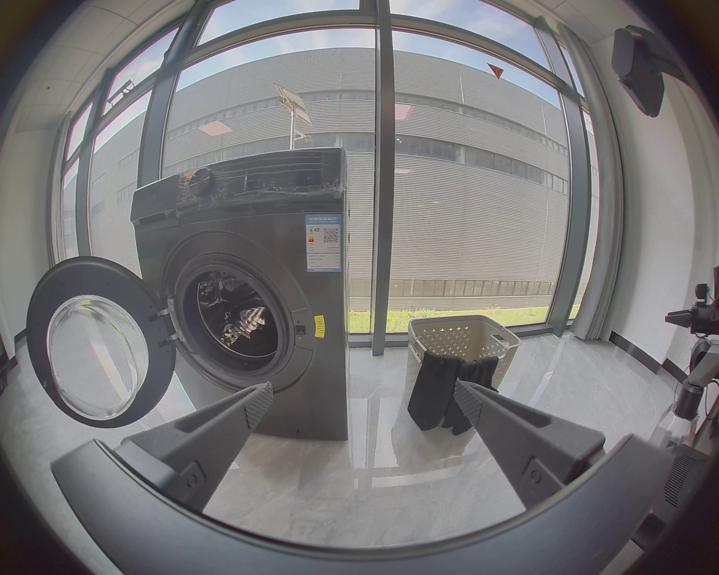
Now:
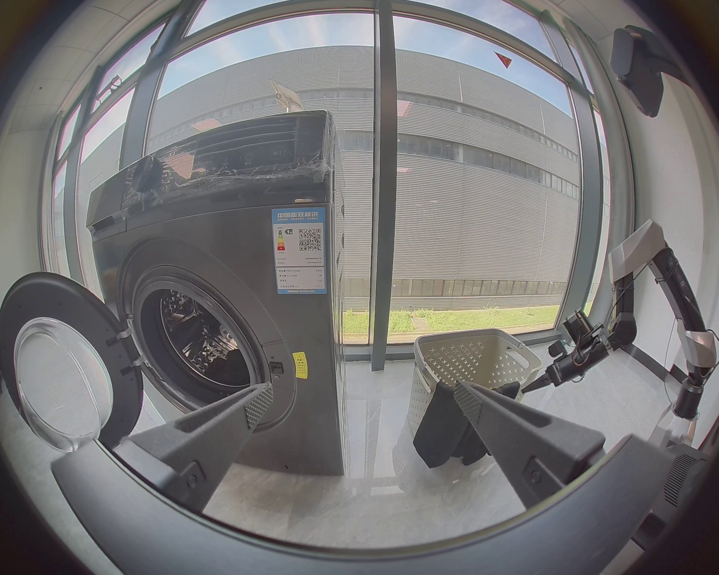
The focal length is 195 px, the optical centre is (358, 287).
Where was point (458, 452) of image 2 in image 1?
[447, 420]
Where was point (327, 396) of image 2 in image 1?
[338, 354]
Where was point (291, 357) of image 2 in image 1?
[313, 320]
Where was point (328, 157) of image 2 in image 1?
[343, 181]
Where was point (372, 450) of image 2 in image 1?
[372, 421]
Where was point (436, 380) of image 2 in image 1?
[424, 349]
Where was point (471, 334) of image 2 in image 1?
[458, 320]
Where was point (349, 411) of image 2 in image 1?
[353, 388]
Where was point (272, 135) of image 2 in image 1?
[305, 164]
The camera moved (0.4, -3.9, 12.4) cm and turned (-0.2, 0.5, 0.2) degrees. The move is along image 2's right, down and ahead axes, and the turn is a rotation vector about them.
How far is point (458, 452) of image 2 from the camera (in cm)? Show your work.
In image 1: (447, 420)
Lens distortion: too large to triangulate
Depth ≈ 40.9 cm
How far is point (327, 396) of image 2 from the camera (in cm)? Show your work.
In image 1: (338, 354)
Lens distortion: too large to triangulate
Depth ≈ 31.7 cm
